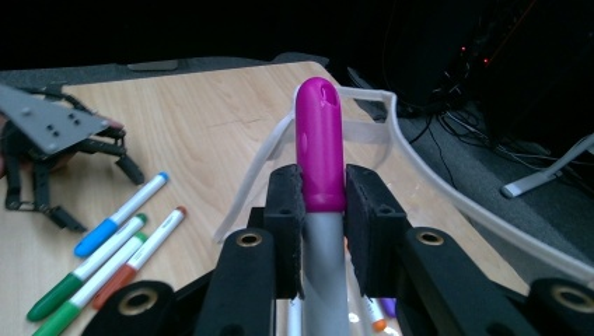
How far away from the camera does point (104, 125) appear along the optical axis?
1.017ft

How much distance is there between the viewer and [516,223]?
144.3 cm

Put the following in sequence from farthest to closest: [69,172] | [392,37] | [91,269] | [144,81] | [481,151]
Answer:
1. [481,151]
2. [392,37]
3. [144,81]
4. [69,172]
5. [91,269]

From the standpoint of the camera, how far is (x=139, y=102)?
1.632 feet

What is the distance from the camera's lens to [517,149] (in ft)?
6.035

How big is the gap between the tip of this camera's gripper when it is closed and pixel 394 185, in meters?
0.415

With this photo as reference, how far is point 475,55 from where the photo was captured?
1.770 metres

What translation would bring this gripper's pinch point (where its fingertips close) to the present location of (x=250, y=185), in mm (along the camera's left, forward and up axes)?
(52, 173, -10)

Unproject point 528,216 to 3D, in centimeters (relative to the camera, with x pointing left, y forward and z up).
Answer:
(-114.9, 149.5, -23.8)

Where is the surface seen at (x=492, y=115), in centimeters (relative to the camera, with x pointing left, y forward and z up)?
(-113.9, 176.0, 30.7)

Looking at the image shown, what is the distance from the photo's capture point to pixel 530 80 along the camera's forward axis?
152.1 cm

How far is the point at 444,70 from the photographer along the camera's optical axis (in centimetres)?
162.6

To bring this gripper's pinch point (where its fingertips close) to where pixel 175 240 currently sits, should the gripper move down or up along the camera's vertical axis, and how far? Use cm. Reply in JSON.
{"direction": "down", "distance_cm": 7.9}

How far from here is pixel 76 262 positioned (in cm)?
32.1

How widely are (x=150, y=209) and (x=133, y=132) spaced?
0.143 meters

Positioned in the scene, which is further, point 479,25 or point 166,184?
point 479,25

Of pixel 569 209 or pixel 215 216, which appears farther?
pixel 569 209

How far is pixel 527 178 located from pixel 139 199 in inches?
75.92

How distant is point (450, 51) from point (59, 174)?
1698 millimetres

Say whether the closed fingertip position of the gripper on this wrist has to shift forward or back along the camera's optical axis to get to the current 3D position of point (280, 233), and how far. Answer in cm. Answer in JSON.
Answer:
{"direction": "back", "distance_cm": 4.0}

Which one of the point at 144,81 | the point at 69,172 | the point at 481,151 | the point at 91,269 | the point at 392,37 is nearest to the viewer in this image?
the point at 91,269

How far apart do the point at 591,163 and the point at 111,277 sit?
2.288 metres

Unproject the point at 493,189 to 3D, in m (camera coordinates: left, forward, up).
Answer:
(-1.026, 1.574, -0.112)

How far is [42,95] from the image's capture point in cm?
30.1

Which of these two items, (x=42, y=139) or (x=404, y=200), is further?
(x=404, y=200)

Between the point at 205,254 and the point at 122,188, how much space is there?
0.143 m

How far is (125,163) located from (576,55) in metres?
1.770
